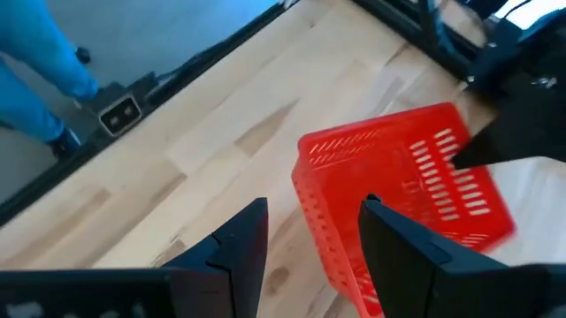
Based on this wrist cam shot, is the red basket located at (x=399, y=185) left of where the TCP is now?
No.
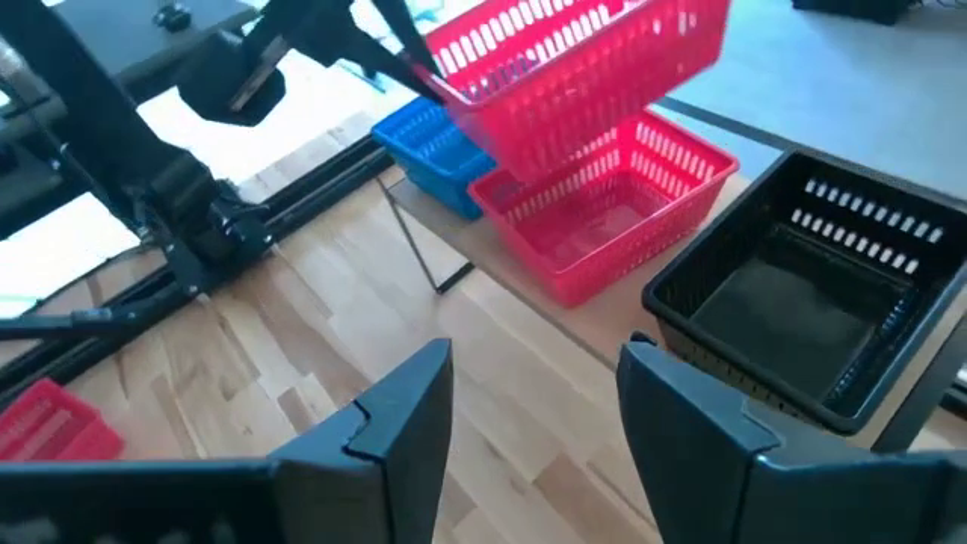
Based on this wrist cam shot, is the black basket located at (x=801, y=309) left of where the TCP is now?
No.
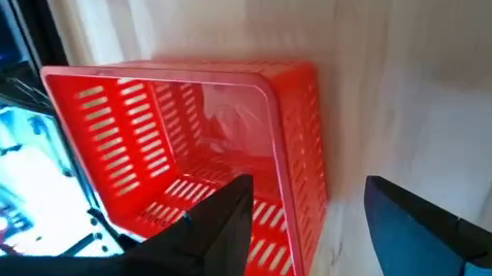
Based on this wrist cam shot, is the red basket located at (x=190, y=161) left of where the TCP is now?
Yes.
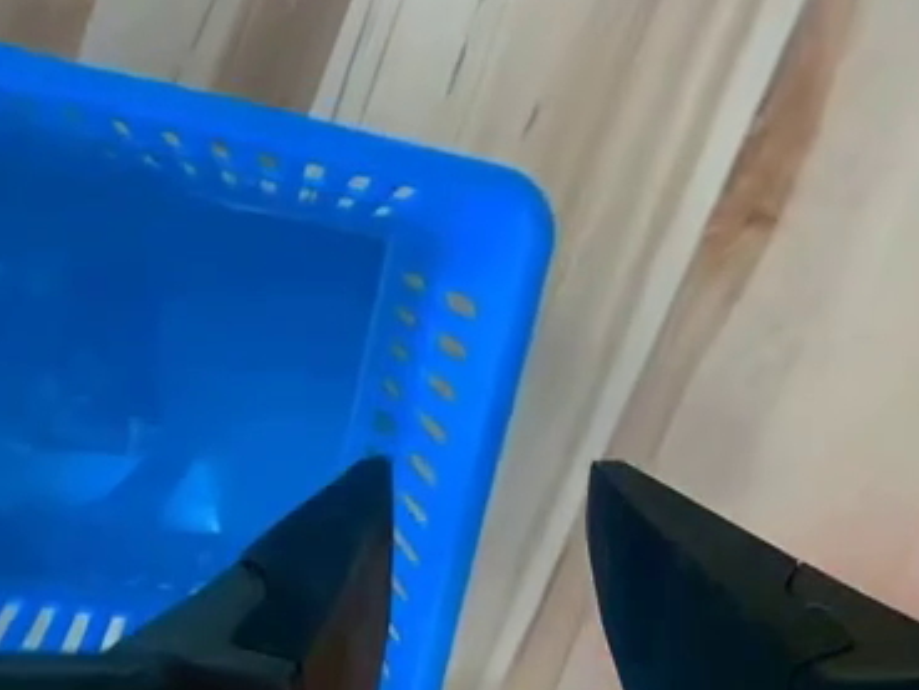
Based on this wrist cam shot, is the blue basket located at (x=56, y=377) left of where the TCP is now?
Yes.
